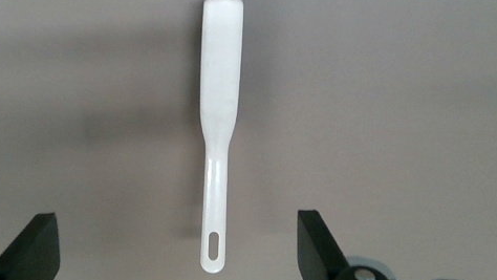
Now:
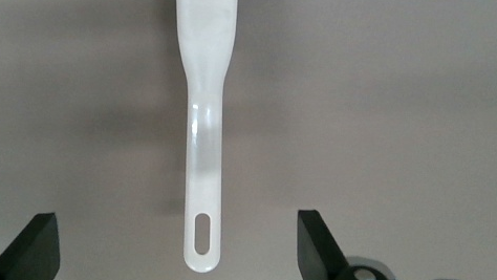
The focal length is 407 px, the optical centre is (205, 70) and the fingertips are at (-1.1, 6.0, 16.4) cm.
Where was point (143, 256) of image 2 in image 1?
[165, 269]
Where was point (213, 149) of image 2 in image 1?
[221, 189]
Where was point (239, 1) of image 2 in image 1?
[239, 89]
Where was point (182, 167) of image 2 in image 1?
[199, 201]
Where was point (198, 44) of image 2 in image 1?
[213, 120]
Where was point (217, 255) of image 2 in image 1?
[223, 260]
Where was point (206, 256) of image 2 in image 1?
[215, 261]
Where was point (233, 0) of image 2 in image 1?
[236, 95]
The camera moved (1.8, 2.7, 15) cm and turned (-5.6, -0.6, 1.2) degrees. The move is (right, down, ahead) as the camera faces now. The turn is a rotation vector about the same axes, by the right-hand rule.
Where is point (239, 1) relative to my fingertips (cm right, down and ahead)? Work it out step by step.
Match in image 1: (239, 89)
Lens distortion: small
With the camera's turn undone = (239, 89) rotated by (5.6, 0.6, -1.2) degrees = (243, 48)
Shift in y = 48 - 1 = 47 px
Pixels from centre = 48 - 70 = -22 px
Depth = (focal length * move down - pixels from centre * move ahead) / shift = (407 * 2.7 - (-22) * 15) / 47 = (1098.9 - (-330)) / 47 = 1428.9 / 47 = 30.4 cm
Right of the camera = (x - centre x) * depth / focal length = (239 - 205) * 30.4 / 407 = 2.5 cm
Down from the camera = (y - centre y) * depth / focal length = (1 - 70) * 30.4 / 407 = -5.2 cm
Offset = (right, down, depth) - fingertips = (2.5, -5.2, 30.4) - (-1.1, 6.0, 16.4) = (3.6, -11.2, 14.0) cm
If I closed now, would that point be between the fingertips? no
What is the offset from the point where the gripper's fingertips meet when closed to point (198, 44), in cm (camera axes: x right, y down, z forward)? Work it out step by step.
Match in image 1: (213, 120)
Lens distortion: small
With the camera's turn undone = (213, 120) rotated by (5.6, 0.6, -1.2) degrees = (218, 80)
Shift in y = 80 - 44 = 36 px
Pixels from centre = 80 - 70 = 10 px
Depth = (focal length * move down - pixels from centre * move ahead) / shift = (407 * 2.7 - 10 * 15) / 36 = (1098.9 - 150) / 36 = 948.9 / 36 = 26.4 cm
Right of the camera = (x - centre x) * depth / focal length = (198 - 205) * 26.4 / 407 = -0.5 cm
Down from the camera = (y - centre y) * depth / focal length = (44 - 70) * 26.4 / 407 = -1.7 cm
Offset = (right, down, depth) - fingertips = (-0.5, -1.7, 26.4) - (-1.1, 6.0, 16.4) = (0.6, -7.7, 10.0) cm
If I closed now, would that point be between the fingertips? no
